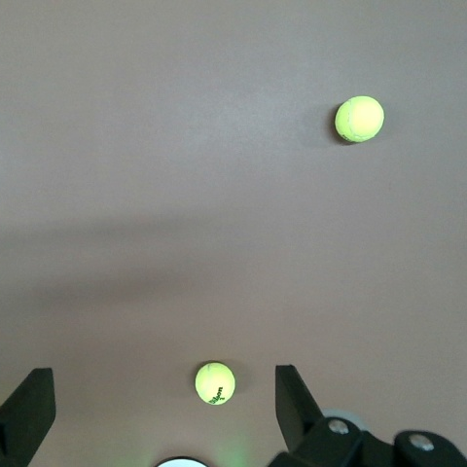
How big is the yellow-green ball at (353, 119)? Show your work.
True size ≈ 6.6 cm
Endpoints: (335, 119), (383, 119)
Size in the image = 383 - 335 = 48 px
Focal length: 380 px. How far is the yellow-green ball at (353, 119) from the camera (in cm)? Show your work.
Distance from the camera = focal length * true size / size in the image = 380 * 6.6 / 48 = 52.2 cm
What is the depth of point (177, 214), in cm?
62.6
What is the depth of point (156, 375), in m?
0.69
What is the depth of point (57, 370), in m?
0.69
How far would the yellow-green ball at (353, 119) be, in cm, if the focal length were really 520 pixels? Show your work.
Distance from the camera = focal length * true size / size in the image = 520 * 6.6 / 48 = 71.5 cm
